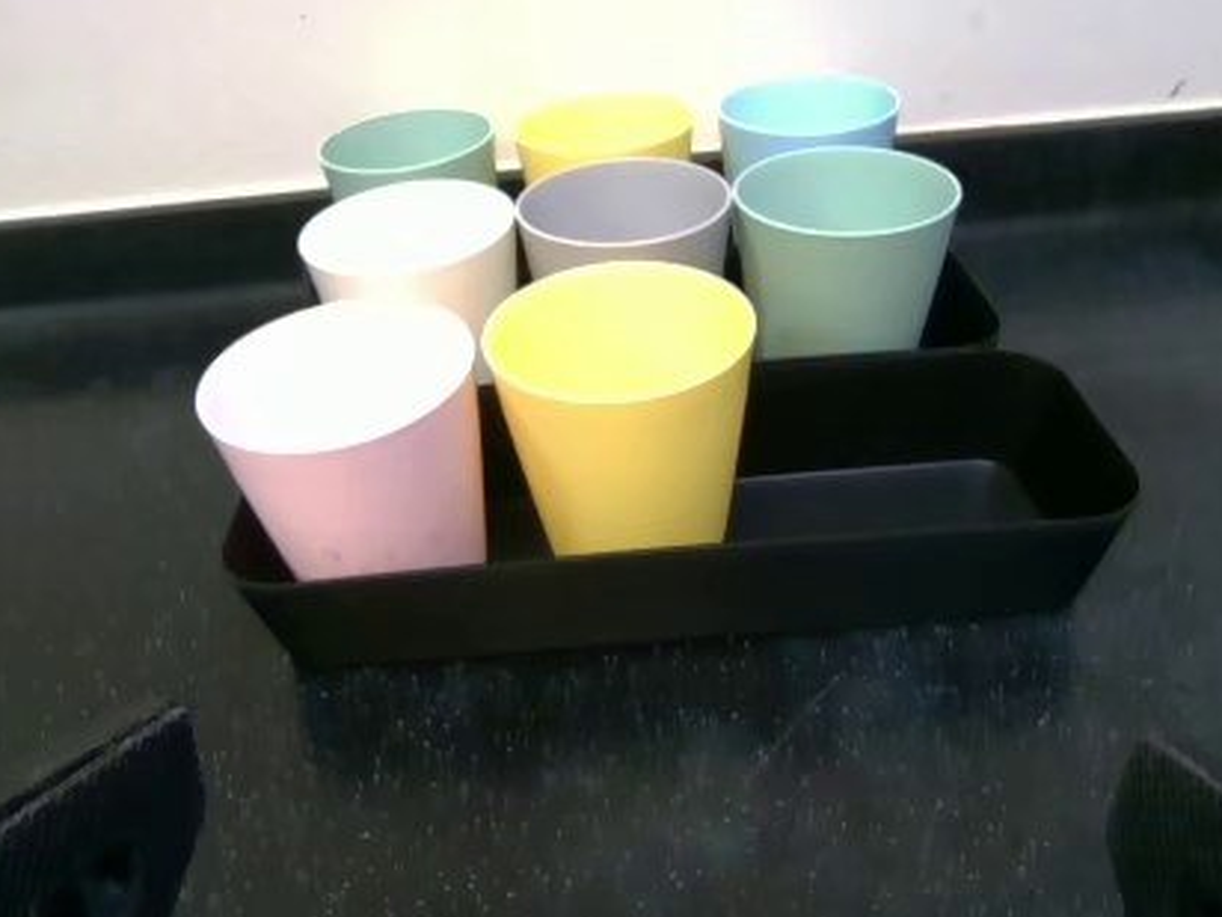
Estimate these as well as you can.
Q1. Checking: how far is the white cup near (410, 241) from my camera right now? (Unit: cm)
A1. Maybe 34.5 centimetres.

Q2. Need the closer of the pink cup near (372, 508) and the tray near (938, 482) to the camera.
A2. It looks like the pink cup is nearer.

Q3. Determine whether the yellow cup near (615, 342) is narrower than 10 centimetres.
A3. Yes.

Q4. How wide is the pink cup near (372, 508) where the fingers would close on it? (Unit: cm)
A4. Approximately 6.5 centimetres.

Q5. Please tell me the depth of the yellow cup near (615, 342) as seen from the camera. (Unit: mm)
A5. Depth: 295 millimetres.

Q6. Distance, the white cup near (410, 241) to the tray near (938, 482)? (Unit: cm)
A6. That's roughly 20.4 centimetres.

